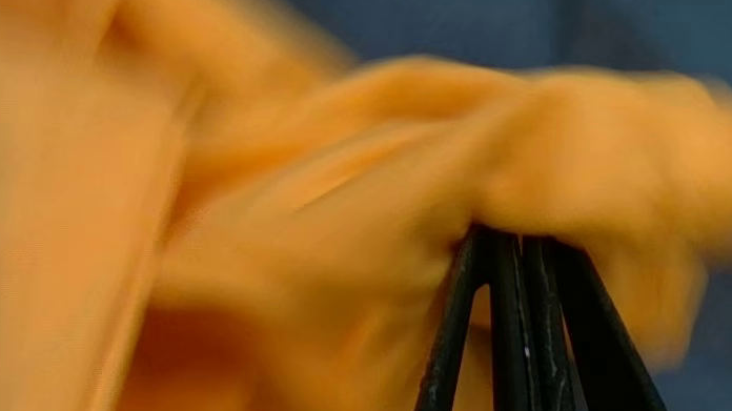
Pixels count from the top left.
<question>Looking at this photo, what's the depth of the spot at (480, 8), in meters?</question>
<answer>0.148 meters</answer>
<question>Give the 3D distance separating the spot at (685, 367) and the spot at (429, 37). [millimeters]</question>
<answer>92 millimeters</answer>
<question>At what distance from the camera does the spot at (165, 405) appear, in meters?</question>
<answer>0.137 meters</answer>
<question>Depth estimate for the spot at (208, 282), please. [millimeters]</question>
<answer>130 millimeters</answer>
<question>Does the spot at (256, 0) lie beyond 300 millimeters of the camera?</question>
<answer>no</answer>
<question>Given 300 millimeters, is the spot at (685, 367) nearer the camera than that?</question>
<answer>yes</answer>
